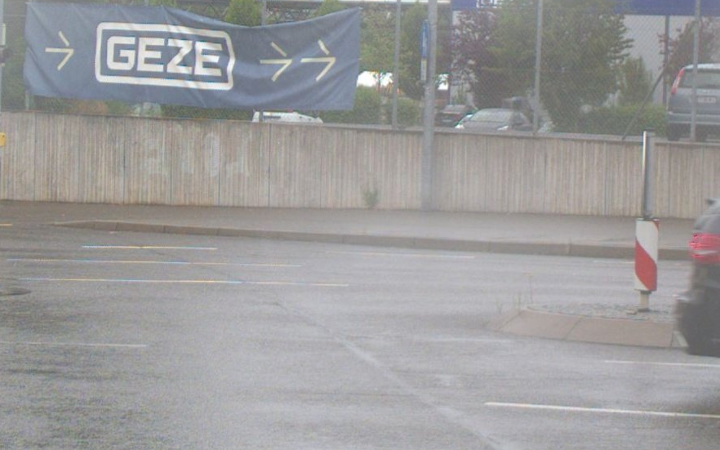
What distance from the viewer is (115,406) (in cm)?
1442

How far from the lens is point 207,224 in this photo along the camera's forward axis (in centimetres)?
3621

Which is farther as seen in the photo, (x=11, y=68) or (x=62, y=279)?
(x=11, y=68)

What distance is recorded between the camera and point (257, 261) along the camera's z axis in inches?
1141

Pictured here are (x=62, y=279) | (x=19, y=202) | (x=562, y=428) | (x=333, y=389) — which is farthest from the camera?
(x=19, y=202)

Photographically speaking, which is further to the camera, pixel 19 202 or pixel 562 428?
pixel 19 202

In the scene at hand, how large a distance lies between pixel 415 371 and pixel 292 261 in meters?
12.6

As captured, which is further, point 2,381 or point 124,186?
point 124,186

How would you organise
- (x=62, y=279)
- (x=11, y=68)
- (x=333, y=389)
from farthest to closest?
(x=11, y=68), (x=62, y=279), (x=333, y=389)

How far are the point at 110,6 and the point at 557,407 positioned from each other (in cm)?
3015

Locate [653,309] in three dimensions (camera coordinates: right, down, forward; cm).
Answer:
(156, 45, 1503)

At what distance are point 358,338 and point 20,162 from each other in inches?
889

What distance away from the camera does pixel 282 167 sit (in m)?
41.9

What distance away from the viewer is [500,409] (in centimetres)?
1492

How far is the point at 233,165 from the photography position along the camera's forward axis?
42461 millimetres

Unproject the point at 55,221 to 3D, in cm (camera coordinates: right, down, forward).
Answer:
(-419, -4, 3844)

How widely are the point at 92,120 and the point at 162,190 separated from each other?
1.89 metres

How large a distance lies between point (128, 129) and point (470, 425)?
30733 millimetres

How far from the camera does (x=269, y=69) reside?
42.1 meters

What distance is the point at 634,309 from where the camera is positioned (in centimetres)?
1506

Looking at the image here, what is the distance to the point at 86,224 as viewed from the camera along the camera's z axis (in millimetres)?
38029

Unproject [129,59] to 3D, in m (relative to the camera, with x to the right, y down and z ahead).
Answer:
(-3.64, -2.59, 44.02)

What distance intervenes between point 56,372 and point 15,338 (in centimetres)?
256
